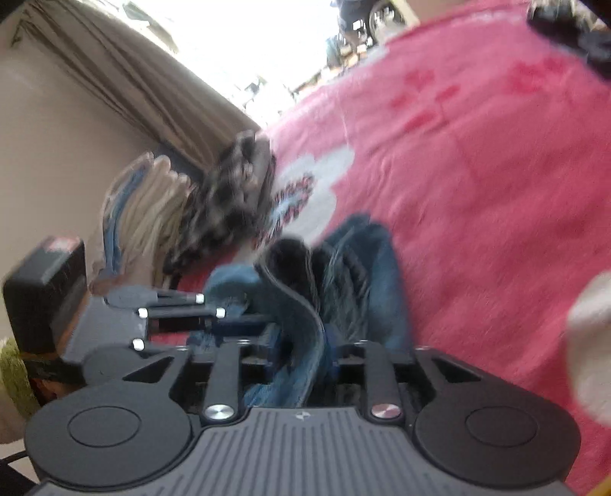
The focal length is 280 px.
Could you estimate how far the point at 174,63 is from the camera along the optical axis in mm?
1245

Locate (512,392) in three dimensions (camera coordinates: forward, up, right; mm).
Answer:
(53, -34, 54)

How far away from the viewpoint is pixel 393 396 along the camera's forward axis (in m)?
0.062

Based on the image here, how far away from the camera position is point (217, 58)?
6.834 ft

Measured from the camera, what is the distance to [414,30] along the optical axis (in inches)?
19.38

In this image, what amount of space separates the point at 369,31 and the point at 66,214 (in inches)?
89.83

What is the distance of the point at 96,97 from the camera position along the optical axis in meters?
1.317

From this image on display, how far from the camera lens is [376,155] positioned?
32.9 centimetres

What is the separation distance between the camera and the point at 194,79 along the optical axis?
53.23 inches

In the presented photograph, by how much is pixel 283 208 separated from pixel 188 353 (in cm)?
35.0

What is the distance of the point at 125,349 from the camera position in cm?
15.1

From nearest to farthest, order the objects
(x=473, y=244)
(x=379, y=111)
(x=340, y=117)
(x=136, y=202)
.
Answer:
(x=473, y=244) < (x=379, y=111) < (x=340, y=117) < (x=136, y=202)

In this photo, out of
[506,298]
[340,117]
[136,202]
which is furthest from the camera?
[136,202]

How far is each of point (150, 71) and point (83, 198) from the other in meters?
0.861

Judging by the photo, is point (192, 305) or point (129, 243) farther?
point (129, 243)

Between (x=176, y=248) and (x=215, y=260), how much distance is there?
84 mm

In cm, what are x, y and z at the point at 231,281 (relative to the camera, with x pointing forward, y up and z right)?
(28.3, -2.1, -7.3)

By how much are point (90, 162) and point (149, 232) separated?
4.575ft

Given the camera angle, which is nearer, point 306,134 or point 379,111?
point 379,111

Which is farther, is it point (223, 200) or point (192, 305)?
point (223, 200)

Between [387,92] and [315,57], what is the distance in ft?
7.870

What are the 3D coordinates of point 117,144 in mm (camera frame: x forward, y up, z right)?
(1533, 803, -1283)

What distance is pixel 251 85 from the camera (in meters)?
1.867
